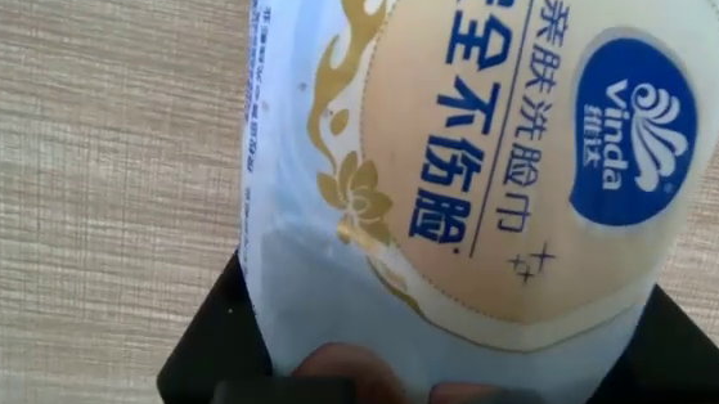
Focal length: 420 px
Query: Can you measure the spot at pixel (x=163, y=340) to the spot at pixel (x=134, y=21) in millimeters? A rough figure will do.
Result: about 125 millimeters
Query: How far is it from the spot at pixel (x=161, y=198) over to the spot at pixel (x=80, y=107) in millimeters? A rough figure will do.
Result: about 42 millimeters
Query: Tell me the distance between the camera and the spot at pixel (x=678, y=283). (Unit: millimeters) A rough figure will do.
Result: about 173 millimeters
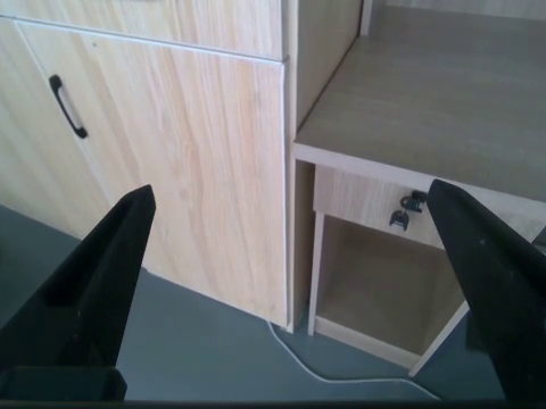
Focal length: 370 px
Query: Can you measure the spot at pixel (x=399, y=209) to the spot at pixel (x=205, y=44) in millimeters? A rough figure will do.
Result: about 329 millimeters
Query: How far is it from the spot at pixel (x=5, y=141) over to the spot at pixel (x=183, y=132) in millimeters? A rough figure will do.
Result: about 540 millimeters
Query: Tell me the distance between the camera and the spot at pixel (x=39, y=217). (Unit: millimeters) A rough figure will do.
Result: about 1098 millimeters
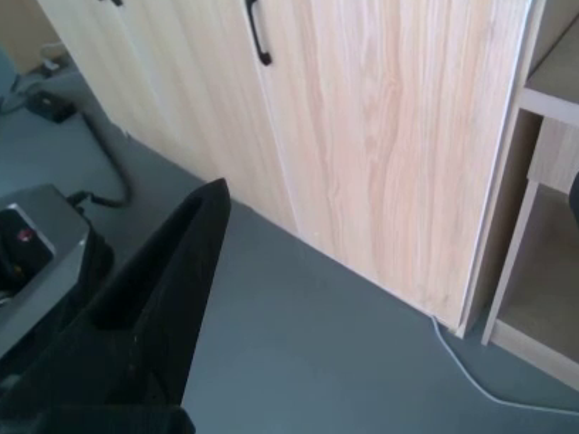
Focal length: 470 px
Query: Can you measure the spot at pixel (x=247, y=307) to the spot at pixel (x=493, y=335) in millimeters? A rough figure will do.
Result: about 555 millimeters
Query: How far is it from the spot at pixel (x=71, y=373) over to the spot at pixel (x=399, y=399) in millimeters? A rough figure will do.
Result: about 963 millimeters
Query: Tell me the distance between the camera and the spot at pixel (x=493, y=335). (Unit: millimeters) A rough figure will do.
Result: about 955 millimeters
